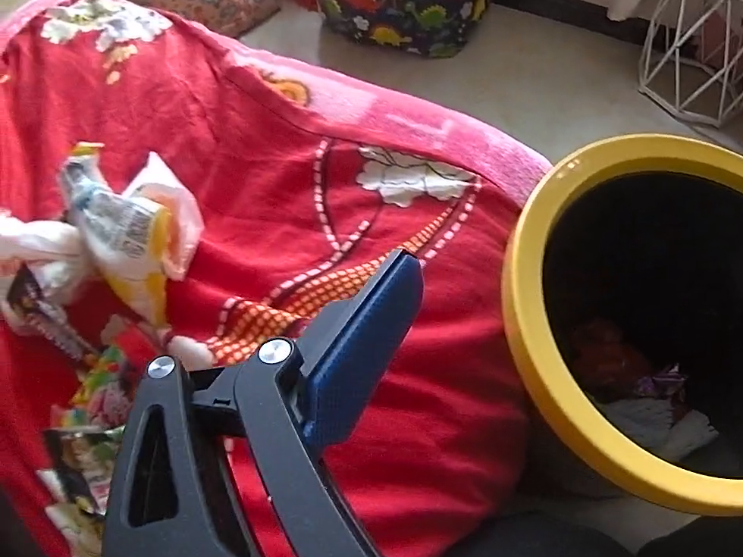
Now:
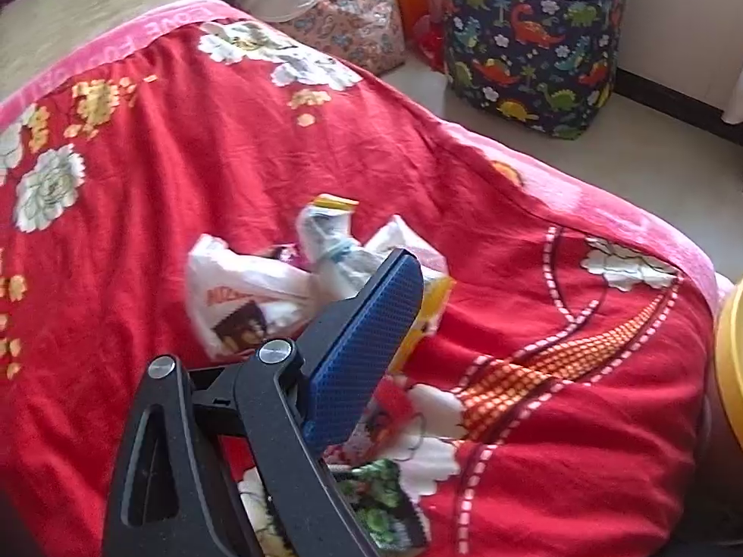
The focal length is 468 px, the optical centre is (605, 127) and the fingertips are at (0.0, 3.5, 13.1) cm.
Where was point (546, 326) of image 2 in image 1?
[308, 257]
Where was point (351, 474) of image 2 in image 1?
[105, 435]
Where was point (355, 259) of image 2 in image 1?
[97, 204]
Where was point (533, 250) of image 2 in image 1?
[302, 170]
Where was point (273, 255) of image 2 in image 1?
[61, 218]
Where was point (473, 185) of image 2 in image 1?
[243, 107]
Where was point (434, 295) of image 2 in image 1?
[158, 231]
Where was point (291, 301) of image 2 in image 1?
[63, 261]
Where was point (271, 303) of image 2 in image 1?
[46, 265]
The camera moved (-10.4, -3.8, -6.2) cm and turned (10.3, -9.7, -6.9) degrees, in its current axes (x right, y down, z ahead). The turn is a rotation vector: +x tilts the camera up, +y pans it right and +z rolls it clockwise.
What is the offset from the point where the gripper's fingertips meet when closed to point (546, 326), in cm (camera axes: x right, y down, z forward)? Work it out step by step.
Same point in image 1: (308, 257)
Lens distortion: too large to triangulate
Depth by eye ≈ 30.0 cm
Right of the camera ≈ -4.1 cm
Down from the camera ≈ 13.7 cm
From the fingertips = (right, down, depth) - fingertips = (-4.1, 13.7, 30.0) - (0.0, 3.5, 13.1) = (-4.1, 10.2, 16.9) cm
If I closed now, would that point be between the fingertips? no
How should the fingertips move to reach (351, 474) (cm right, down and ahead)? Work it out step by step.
Same point in image 1: (105, 435)
Lens distortion: too large to triangulate
Depth by eye ≈ 14.7 cm
Right of the camera ≈ -11.8 cm
Down from the camera ≈ 16.1 cm
From the fingertips = (right, down, depth) - fingertips = (-11.8, 16.1, 14.7) - (0.0, 3.5, 13.1) = (-11.8, 12.6, 1.6) cm
If I closed now, would that point be between the fingertips? no
